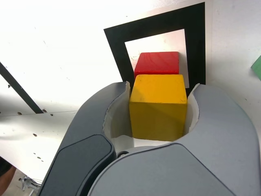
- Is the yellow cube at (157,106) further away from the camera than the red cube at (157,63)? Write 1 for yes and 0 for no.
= 0
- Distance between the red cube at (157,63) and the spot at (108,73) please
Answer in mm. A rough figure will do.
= 74
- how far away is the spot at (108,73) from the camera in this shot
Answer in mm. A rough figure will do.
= 202
